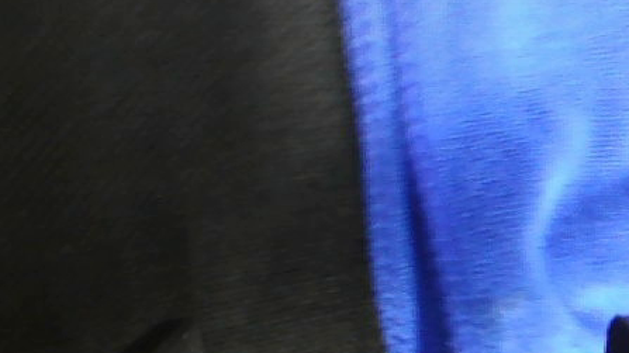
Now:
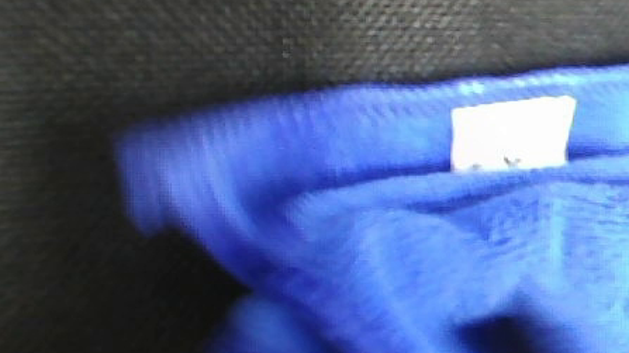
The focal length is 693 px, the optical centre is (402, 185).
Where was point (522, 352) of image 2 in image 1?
on the gripper
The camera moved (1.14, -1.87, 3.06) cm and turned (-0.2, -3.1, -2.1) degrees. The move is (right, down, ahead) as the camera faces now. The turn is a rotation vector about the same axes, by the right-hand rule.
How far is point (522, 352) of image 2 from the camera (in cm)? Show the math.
Same point in image 1: it moves with the camera, so can't triangulate
Estimated depth ≈ 10.4 cm
